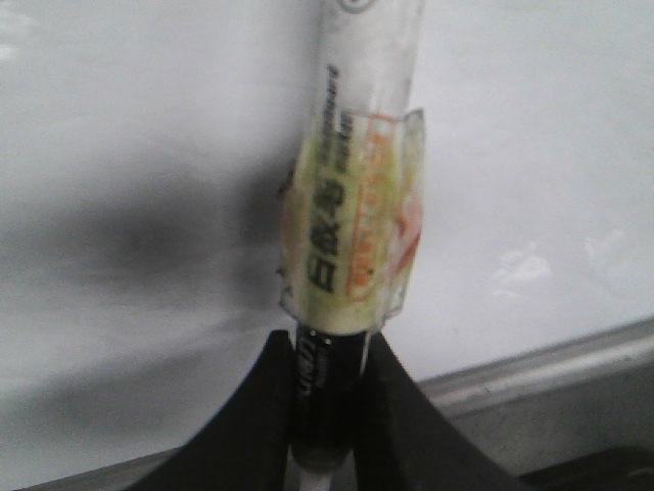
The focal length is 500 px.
(1) How far into the scene is the surface at (x=174, y=129), counting from the camera?
a: 4.2 inches
b: 1.9 inches
c: 9.3 inches
Solution: a
(2) How far into the scene is the surface at (x=305, y=337), counting from the camera?
a: 1.1 inches
b: 3.7 inches
c: 1.6 inches
d: 2.5 inches
Solution: b
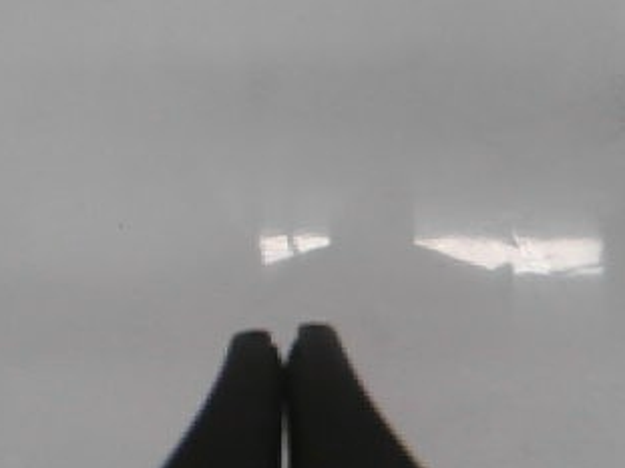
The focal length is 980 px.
(3) How far into the scene is the surface at (x=95, y=360), counting from the camera?
a: 23.3 inches
b: 12.9 inches
c: 7.1 inches
d: 42.1 inches
Solution: b
(4) How far into the scene is the surface at (x=224, y=1), counting from the camera?
a: 12.4 inches
b: 26.3 inches
c: 117.8 inches
d: 55.7 inches
Solution: a
